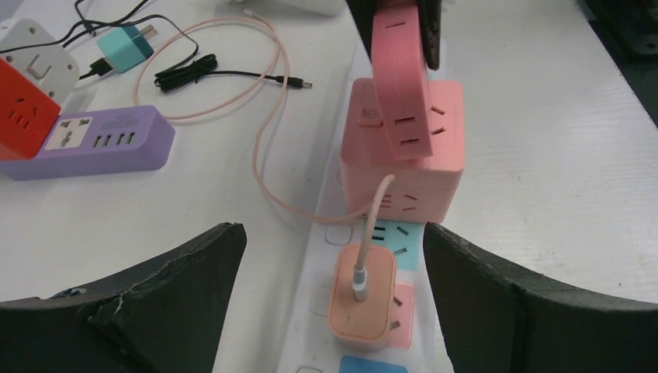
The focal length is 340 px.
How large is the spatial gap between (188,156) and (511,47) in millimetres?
347

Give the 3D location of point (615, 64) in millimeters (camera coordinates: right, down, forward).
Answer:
(265, -116, 312)

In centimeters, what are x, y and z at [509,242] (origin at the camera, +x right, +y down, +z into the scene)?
(12.4, 3.8, 23.6)

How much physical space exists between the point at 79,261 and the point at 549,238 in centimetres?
36.2

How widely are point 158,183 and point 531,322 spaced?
12.30 inches

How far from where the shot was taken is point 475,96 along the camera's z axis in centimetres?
31.8

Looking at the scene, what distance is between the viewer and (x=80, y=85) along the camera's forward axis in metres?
0.379

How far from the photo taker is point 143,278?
8.4 cm

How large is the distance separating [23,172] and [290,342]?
0.985ft

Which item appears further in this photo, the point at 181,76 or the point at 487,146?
the point at 181,76

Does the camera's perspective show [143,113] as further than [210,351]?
Yes

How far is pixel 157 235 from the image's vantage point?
0.277m

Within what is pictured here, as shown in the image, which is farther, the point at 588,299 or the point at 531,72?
the point at 531,72

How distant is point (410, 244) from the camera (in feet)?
0.709

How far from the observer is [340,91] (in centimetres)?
34.1

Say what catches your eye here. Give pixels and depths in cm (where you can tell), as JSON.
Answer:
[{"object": "peach charger", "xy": [362, 295]}, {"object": "teal plug", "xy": [123, 45], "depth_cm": 36.8}, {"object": "pink cube adapter", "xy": [434, 170], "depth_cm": 17.0}, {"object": "purple strip", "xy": [101, 140], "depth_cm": 28.6}, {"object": "red adapter", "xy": [23, 113], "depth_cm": 27.3}, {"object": "black cable", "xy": [209, 70]}]

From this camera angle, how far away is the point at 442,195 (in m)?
0.188

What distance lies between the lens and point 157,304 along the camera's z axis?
82 mm
